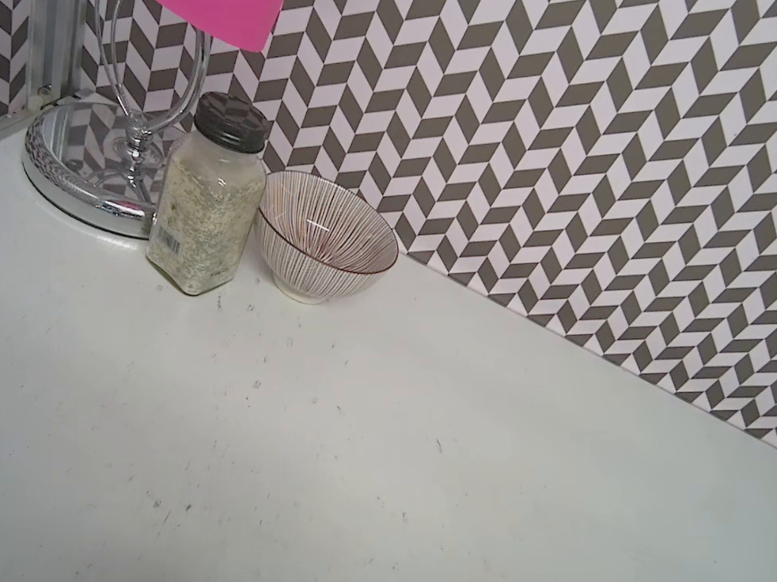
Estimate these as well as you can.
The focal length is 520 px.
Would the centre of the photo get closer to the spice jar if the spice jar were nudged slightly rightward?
yes
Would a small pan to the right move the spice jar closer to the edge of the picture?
yes
